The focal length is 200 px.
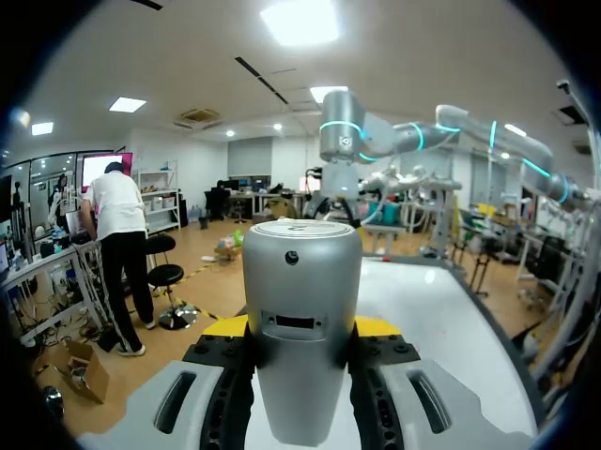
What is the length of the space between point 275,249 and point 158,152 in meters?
5.25

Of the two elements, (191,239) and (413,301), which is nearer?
(413,301)

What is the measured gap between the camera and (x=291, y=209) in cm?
384.5

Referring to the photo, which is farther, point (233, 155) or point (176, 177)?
point (233, 155)

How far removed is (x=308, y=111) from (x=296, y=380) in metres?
4.28

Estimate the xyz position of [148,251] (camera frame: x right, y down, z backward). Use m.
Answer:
(-1.245, 0.157, -1.219)

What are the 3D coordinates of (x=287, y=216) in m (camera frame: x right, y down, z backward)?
(-0.340, -0.309, -3.845)

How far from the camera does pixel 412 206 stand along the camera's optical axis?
4.49 m

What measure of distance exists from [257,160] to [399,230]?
485.7cm

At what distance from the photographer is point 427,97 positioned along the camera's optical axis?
7.186 ft

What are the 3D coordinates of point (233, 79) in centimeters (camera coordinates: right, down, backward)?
(-102.0, -217.0, -206.3)

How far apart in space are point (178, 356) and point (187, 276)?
1344 mm

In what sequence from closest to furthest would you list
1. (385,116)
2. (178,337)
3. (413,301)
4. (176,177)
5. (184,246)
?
1. (413,301)
2. (178,337)
3. (184,246)
4. (385,116)
5. (176,177)

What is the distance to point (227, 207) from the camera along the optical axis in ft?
17.78

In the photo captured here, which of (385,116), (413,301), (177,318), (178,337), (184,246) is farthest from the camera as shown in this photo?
(385,116)

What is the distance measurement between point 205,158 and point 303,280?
19.764 feet

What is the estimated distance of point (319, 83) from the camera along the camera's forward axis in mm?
2387

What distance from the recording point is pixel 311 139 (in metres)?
4.91

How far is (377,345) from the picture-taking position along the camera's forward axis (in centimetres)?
7.1

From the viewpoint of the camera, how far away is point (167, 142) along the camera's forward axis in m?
3.68

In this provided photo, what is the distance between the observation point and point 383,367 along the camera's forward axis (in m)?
0.06

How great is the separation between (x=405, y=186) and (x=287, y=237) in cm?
170.6

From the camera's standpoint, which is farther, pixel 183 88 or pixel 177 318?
pixel 183 88
